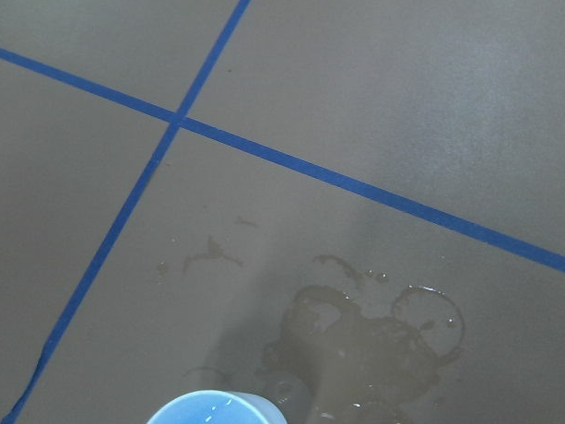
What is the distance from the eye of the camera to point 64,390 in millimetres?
305

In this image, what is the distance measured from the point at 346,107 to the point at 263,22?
0.109 metres

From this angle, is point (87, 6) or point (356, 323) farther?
point (87, 6)

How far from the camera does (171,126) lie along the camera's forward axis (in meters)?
0.349

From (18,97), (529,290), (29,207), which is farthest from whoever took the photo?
(18,97)

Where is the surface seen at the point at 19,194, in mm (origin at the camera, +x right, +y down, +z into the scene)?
(-220, -15, 356)

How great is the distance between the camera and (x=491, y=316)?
0.891 feet

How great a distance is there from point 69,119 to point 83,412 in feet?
0.775

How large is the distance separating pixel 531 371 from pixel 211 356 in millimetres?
204

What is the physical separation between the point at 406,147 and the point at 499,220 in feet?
0.263

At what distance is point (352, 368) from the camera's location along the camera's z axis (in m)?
0.277

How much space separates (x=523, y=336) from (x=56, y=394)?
320 millimetres

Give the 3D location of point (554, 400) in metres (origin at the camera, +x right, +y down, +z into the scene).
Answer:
(0.163, 0.113, 0.254)

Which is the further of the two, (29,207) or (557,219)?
(29,207)

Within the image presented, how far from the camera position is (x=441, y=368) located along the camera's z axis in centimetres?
26.9

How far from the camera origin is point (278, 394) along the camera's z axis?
0.280 m

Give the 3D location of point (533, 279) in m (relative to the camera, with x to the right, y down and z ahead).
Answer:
(0.162, 0.044, 0.273)

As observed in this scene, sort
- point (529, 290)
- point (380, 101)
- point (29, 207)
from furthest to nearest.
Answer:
1. point (29, 207)
2. point (380, 101)
3. point (529, 290)

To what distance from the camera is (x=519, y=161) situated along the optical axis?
0.966ft

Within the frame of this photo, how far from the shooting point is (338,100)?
1.082 feet

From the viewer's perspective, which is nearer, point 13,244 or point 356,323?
point 356,323

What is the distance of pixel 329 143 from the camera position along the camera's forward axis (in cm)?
32.2

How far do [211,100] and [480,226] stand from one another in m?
0.226
